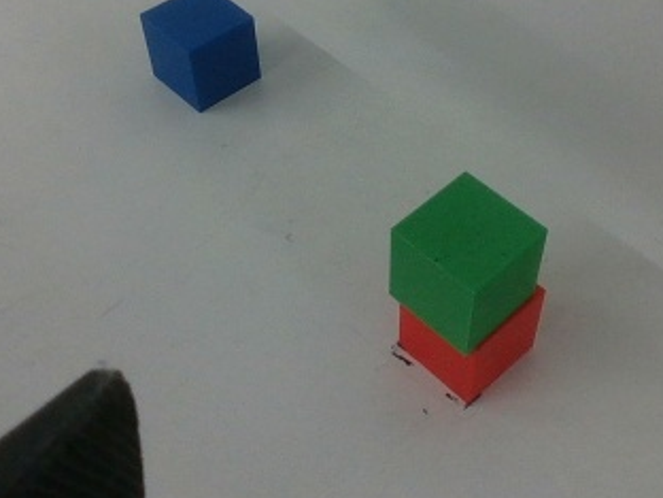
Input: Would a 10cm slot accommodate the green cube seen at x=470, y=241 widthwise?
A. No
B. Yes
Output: B
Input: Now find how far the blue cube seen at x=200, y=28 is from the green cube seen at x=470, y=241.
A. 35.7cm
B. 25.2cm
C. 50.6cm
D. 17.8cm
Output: B
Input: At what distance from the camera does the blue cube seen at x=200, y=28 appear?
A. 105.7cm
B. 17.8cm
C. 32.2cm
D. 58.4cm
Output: D
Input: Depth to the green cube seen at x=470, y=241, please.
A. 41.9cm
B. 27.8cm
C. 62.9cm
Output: A
